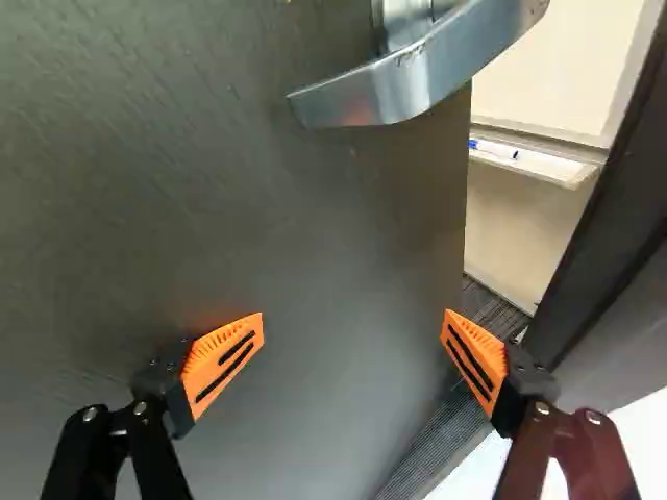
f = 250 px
The distance from the camera to the spot at (x=149, y=408) comes out to 10 centimetres.
The spot at (x=186, y=401) lies at roughly 11 centimetres from the camera.
From the lens, the spot at (x=507, y=421) is about 11 centimetres away.
The spot at (x=615, y=456) appears at a camera distance of 8 centimetres.
The straight-line distance between the spot at (x=162, y=415) and the spot at (x=507, y=421) is 15 centimetres.
The z-distance from the camera to the spot at (x=488, y=346) is 14 centimetres.
The 3D distance between the spot at (x=186, y=401) and the spot at (x=615, y=456) comes to 17 centimetres.
Looking through the camera, the spot at (x=119, y=444) is about 10 centimetres away.
